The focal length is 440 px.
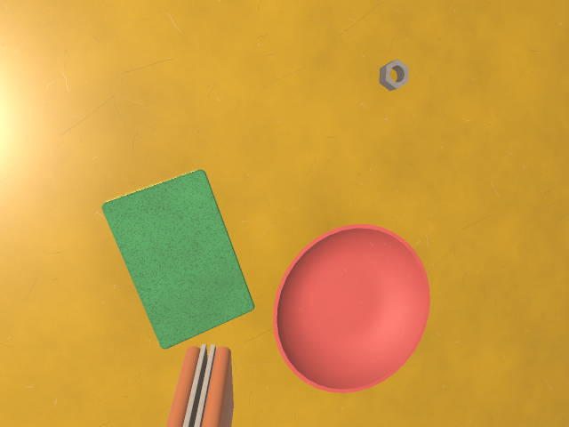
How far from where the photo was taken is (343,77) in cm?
33.1

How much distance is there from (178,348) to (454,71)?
1.003ft

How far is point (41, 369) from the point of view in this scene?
0.29 m

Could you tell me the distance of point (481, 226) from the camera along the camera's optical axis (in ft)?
1.26

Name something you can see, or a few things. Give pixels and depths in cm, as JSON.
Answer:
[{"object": "sponge", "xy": [179, 256], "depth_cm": 27.2}, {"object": "nut", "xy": [400, 73], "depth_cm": 33.9}, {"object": "bowl", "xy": [351, 308], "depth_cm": 34.9}]

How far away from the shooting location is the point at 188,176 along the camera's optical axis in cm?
26.9

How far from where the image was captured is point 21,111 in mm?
270

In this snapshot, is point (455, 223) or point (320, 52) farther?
point (455, 223)

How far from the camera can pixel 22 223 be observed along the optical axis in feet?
0.91

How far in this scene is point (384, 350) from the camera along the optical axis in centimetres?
35.0

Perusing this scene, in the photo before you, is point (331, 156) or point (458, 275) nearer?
point (331, 156)

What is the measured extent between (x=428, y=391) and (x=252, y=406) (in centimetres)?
16.0

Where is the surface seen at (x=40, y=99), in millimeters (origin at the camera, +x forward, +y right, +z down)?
(272, -151, -71)

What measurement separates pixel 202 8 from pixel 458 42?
0.676 ft

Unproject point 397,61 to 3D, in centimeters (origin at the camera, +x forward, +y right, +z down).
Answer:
(33.1, 8.5, -11.4)

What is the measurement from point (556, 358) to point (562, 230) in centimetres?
12.6

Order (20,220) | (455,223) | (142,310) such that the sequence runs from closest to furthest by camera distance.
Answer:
(20,220) → (142,310) → (455,223)

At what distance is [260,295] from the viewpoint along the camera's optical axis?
32.9 cm
